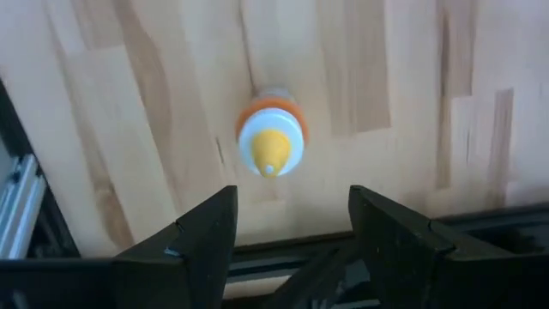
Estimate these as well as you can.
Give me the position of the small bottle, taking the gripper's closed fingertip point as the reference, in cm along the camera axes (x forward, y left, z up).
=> (3.6, 1.2, 3.3)
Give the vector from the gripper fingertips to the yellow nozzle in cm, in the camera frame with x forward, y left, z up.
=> (3.2, 1.2, 2.2)
